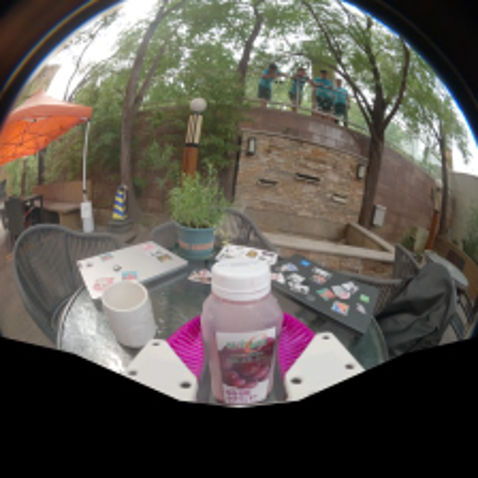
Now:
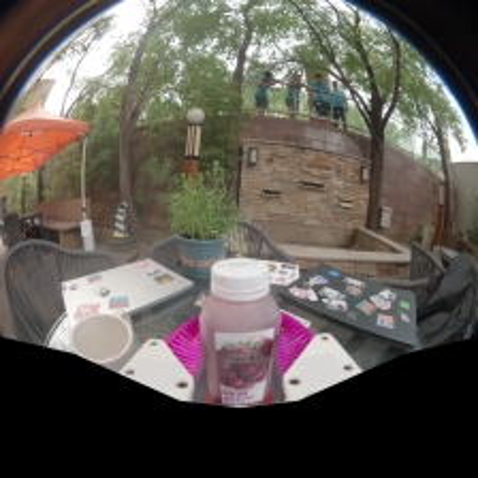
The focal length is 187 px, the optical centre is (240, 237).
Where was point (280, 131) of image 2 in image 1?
[280, 123]
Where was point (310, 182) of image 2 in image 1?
[306, 175]
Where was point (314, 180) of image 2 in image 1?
[310, 173]
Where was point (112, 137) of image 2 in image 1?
[114, 121]
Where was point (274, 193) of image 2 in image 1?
[269, 182]
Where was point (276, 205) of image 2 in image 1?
[271, 195]
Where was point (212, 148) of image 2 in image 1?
[212, 136]
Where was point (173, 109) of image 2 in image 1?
[177, 96]
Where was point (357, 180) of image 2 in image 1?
[353, 176]
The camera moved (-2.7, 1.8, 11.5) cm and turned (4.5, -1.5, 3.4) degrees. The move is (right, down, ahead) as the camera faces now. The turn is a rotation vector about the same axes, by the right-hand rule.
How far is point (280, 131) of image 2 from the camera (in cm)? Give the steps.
Same point in image 1: (280, 123)
Lens distortion: too large to triangulate
Estimated depth ~ 286.0 cm
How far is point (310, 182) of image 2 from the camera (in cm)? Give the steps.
Same point in image 1: (306, 175)
Lens distortion: too large to triangulate
Estimated depth ~ 298.3 cm
